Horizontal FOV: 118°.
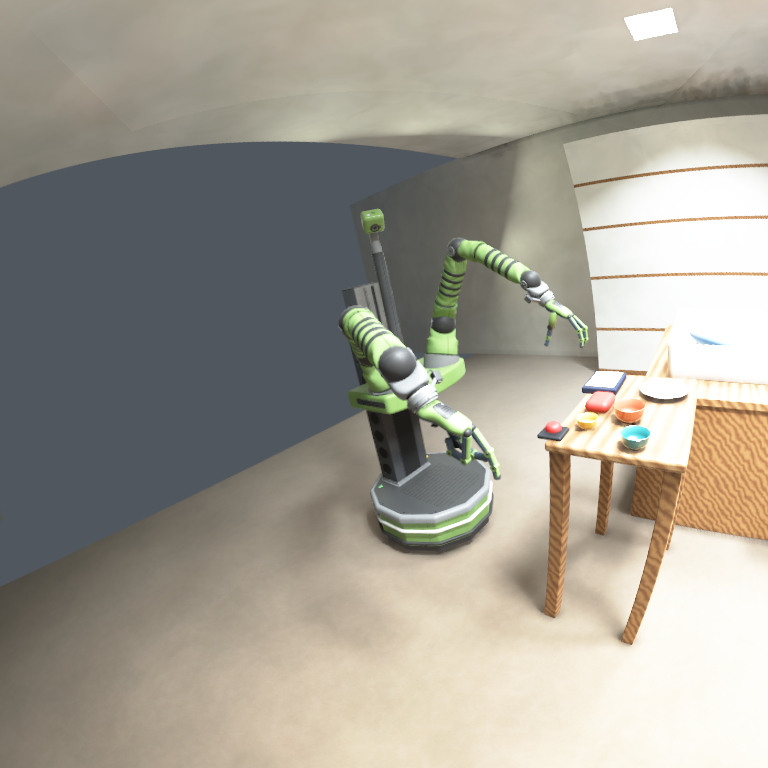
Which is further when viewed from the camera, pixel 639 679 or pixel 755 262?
pixel 755 262

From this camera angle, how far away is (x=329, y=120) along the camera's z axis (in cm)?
244.0

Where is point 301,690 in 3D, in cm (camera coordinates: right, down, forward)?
(-30.5, 113.4, 103.3)

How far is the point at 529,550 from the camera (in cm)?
152.2

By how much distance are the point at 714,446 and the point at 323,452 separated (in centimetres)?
277.3

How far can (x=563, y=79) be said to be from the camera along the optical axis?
200.1 cm

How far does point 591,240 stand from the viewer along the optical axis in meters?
2.943

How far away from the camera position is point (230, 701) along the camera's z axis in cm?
97.7

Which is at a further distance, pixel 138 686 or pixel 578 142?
pixel 578 142

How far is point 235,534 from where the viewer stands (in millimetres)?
2134

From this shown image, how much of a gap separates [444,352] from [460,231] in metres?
3.581

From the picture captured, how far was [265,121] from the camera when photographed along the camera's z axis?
7.112 ft

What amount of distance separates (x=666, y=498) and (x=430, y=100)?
3051mm

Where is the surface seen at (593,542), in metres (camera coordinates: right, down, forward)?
(0.965, 0.730, 1.428)

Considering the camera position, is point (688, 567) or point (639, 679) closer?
point (639, 679)

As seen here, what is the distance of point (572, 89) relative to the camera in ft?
7.115

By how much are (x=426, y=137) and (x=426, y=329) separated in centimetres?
302.0

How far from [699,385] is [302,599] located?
79.80 inches

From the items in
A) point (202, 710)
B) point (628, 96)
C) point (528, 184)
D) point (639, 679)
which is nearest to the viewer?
point (639, 679)

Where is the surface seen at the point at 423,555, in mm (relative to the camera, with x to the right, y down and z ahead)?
(192, 834, 1681)

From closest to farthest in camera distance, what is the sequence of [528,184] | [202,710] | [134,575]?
[202,710], [134,575], [528,184]

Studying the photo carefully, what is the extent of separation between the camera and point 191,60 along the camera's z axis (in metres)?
1.187

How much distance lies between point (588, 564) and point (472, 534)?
578 millimetres
